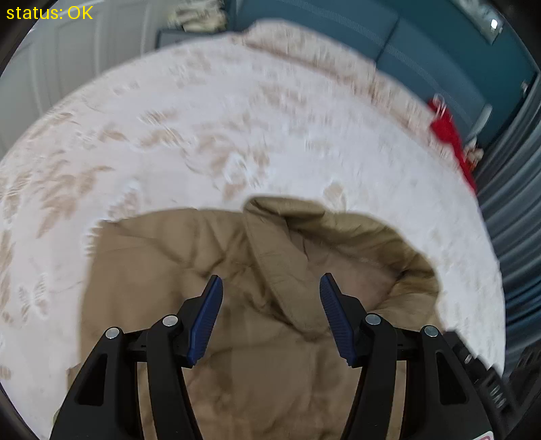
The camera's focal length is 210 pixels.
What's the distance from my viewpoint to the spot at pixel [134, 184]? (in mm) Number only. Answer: 214
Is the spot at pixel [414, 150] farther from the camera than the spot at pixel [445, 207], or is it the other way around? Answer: spot at pixel [414, 150]
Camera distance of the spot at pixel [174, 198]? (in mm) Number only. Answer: 225
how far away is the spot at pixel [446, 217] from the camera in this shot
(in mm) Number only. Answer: 479
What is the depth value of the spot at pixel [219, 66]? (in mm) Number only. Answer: 466
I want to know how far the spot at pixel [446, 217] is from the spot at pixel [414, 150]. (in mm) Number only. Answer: 326
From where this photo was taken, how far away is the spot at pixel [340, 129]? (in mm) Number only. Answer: 457
